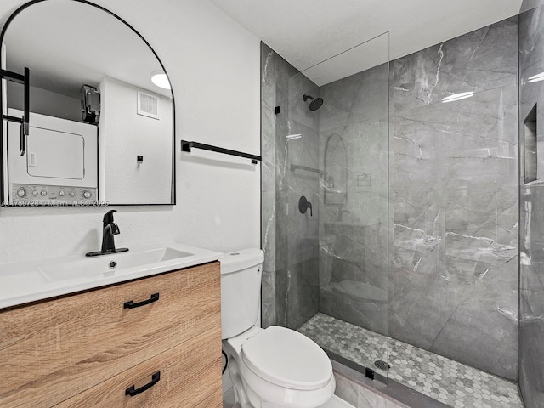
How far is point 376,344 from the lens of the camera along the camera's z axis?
168 centimetres

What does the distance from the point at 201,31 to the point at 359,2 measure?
38.2 inches

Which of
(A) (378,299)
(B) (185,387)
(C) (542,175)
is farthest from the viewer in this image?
(A) (378,299)

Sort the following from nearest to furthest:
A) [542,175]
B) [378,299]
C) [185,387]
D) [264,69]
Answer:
[185,387] → [542,175] → [378,299] → [264,69]

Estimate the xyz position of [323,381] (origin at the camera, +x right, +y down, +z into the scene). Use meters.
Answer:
(0.22, 0.76, 1.14)

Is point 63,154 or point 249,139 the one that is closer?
point 63,154

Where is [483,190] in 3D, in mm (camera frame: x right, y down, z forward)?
(1460, -91, 1829)

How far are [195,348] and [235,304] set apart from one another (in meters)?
0.41

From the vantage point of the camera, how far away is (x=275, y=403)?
1.14 meters

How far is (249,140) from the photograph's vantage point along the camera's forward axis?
1.88 metres

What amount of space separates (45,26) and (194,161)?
31.0 inches

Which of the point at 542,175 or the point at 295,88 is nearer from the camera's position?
the point at 542,175

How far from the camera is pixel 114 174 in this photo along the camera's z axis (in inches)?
46.8

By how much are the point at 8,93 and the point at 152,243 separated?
0.77m

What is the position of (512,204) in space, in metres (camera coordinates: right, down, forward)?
(1.57, 0.00, 1.73)

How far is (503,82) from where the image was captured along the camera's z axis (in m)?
1.77

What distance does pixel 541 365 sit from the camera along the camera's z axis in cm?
119

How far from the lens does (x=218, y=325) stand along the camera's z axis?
3.59ft

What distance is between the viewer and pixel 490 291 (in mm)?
1798

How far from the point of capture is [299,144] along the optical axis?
2.02m

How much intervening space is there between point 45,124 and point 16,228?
39 cm

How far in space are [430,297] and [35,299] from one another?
230cm

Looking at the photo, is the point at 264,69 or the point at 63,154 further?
the point at 264,69
